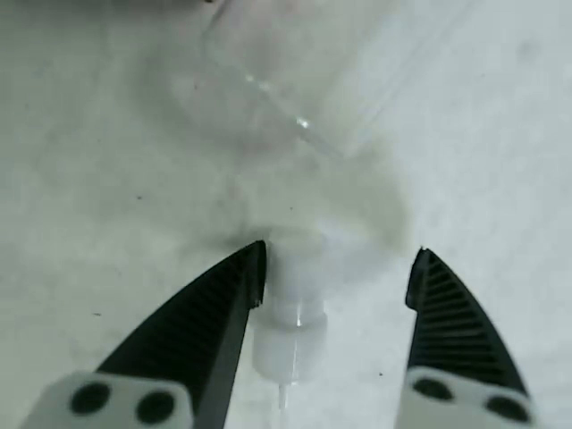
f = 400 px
51 millimetres: is the surface at [187, 16] farther than that from the camera? Write 1 for yes and 0 for no.
1
70 millimetres: is the surface at [276, 383] farther than that from the camera? Write 1 for yes and 0 for no.
1
70 millimetres: is the surface at [55, 139] farther than that from the camera? Write 1 for yes and 0 for no.
1
200 millimetres: is the surface at [483, 193] farther than that from the camera? Write 1 for yes and 0 for no.
0
70 millimetres: is the surface at [4, 357] farther than that from the camera? Write 1 for yes and 0 for no.
1
